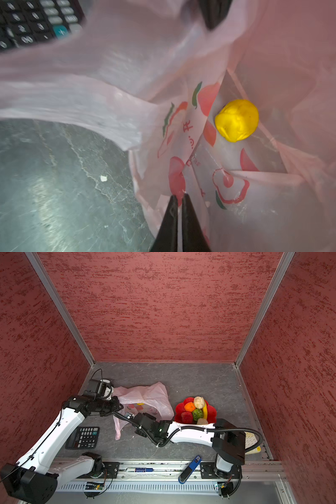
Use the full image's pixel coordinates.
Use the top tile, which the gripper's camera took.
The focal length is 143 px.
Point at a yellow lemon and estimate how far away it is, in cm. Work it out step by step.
Position in the image: (236, 120)
Edge pixels: (221, 135), (254, 105)
Size in pixels = √((254 - 221)² + (135 - 105)²) = 45 px
True size ≈ 7.4 cm
Distance = focal length × true size / size in pixels = 143 × 7.4 / 45 = 23.5 cm
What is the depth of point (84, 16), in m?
0.238
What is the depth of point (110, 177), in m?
0.192
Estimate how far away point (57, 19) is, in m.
0.218
